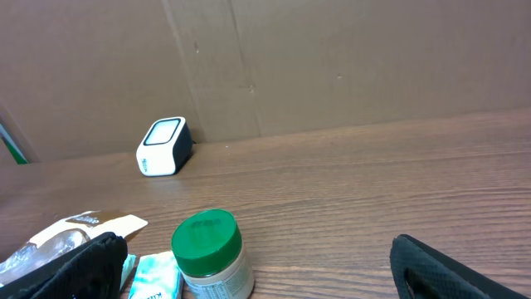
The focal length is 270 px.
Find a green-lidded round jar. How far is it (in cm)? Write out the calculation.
Location: (207, 242)
Opposite edges: (180, 268), (244, 248)
Span in the image = sqrt((244 - 180)^2 + (268 - 248)^2) = 67 px
Physical span: about 6.1 cm
Depth = focal length * physical span / span in the image = 270 * 6.1 / 67 = 24.6 cm
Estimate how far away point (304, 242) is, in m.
0.333
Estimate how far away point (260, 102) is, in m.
0.621
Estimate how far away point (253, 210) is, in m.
0.410
